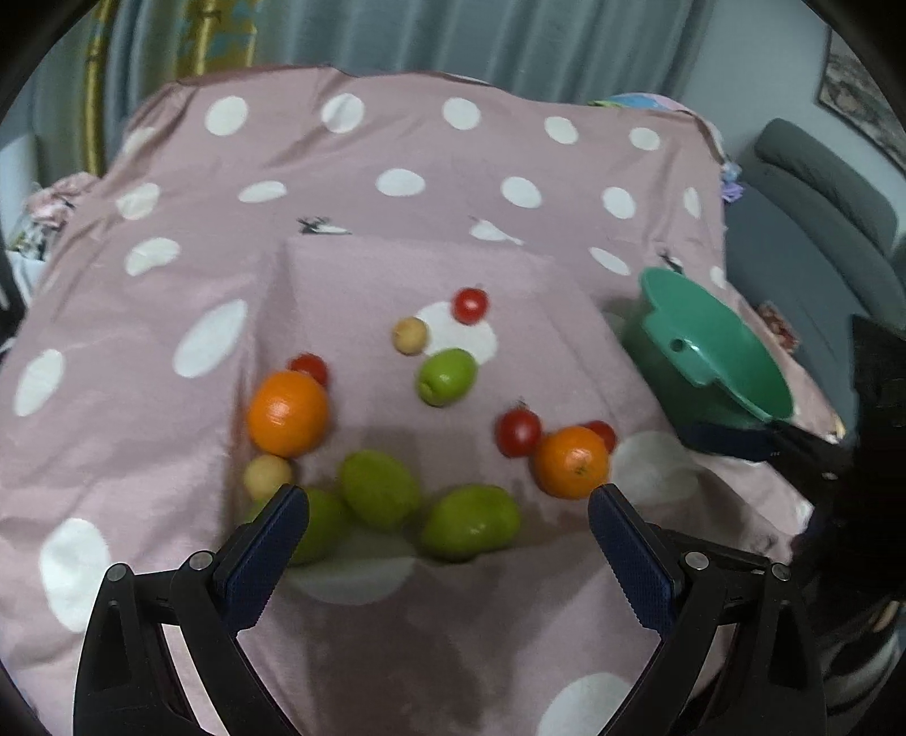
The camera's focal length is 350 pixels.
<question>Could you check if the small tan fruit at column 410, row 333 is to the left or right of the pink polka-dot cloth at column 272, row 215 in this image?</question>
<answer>Right</answer>
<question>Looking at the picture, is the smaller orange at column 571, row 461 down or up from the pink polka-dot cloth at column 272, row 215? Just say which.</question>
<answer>Down</answer>
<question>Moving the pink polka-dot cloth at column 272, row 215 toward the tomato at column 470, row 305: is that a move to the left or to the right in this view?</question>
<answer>Right</answer>
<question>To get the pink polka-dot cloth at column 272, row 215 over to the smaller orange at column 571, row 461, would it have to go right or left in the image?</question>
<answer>Right</answer>
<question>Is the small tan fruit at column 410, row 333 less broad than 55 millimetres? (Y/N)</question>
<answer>Y</answer>
